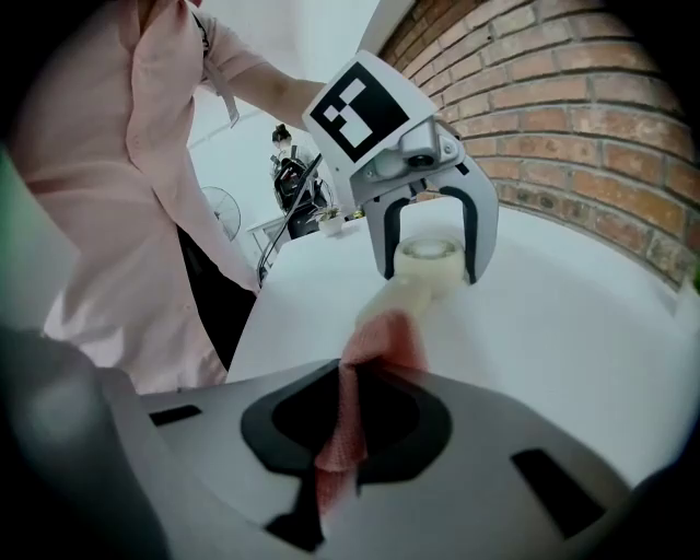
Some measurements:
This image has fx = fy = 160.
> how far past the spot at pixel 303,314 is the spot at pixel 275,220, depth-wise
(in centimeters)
Approximately 151.1 cm
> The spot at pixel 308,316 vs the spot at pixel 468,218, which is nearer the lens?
The spot at pixel 468,218
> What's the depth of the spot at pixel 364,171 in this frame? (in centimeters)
Approximately 13.3 cm
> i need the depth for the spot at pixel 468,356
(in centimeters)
Approximately 9.8 cm
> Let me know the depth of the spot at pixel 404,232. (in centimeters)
Approximately 32.6 cm
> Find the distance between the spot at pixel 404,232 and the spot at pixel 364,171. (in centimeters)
Approximately 21.6 cm
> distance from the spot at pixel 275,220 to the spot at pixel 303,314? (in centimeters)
Approximately 182.4 cm
